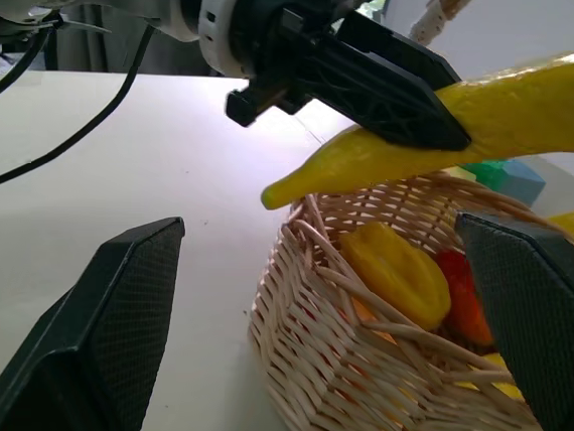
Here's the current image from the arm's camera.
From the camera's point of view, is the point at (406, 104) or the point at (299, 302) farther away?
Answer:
The point at (299, 302)
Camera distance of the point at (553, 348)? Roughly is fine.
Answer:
67 millimeters
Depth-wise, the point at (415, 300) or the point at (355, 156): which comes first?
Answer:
The point at (355, 156)
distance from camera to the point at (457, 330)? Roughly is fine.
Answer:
298 millimeters
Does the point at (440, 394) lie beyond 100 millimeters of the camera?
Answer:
Yes
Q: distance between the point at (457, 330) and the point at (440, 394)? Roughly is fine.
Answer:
148 millimeters
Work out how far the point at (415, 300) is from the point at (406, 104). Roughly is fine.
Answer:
167 millimeters
